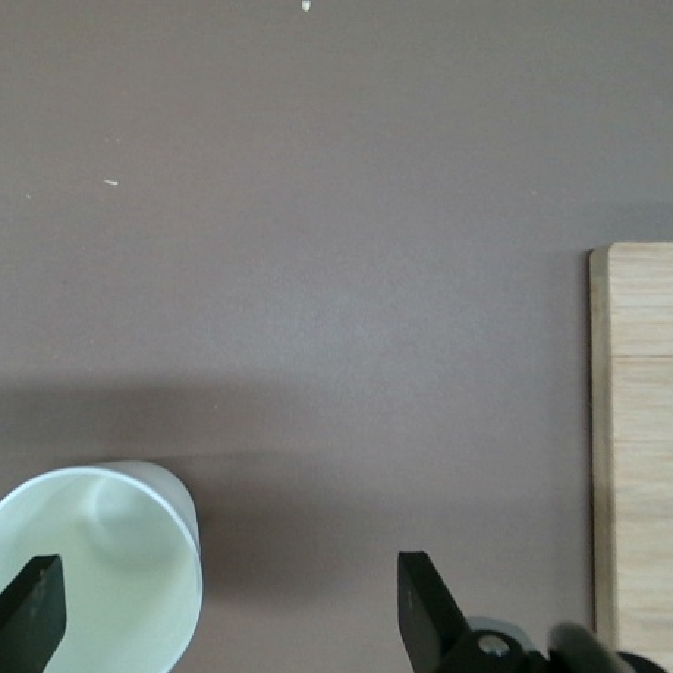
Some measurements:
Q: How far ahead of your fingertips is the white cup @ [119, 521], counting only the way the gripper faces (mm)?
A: 93 mm
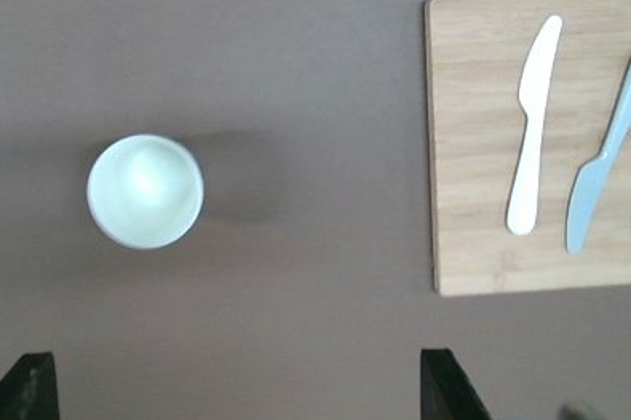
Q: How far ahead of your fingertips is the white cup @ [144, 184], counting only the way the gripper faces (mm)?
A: 273 mm
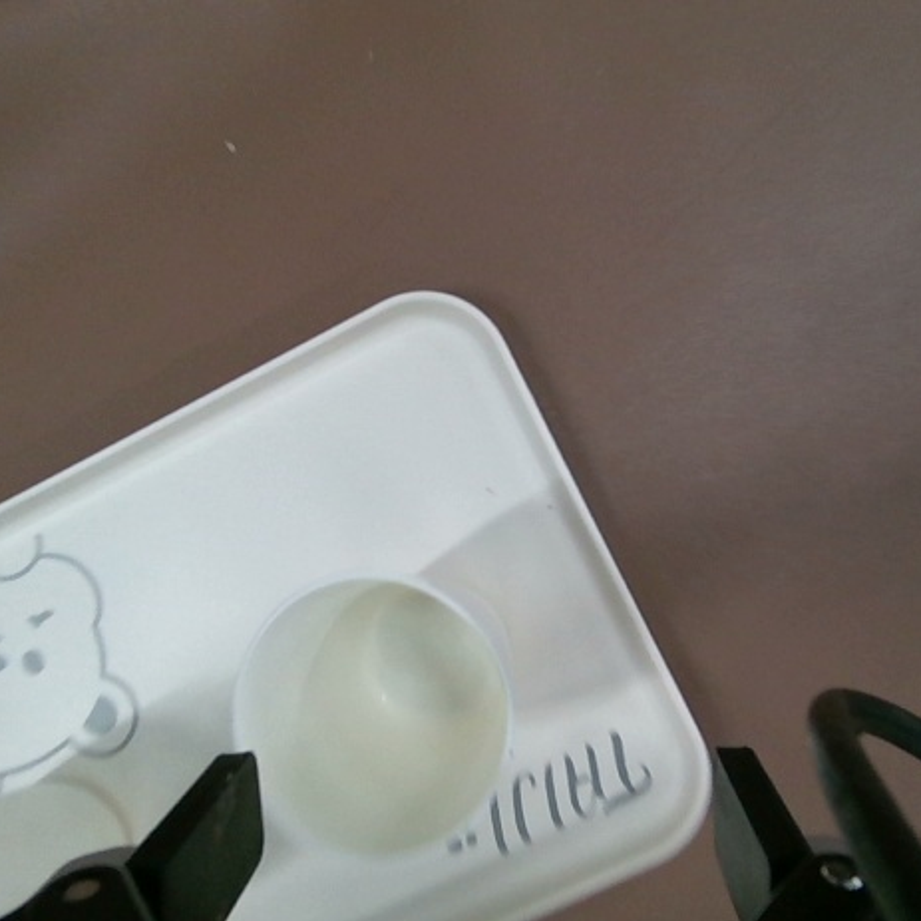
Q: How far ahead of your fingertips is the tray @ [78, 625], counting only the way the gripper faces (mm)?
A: 135 mm
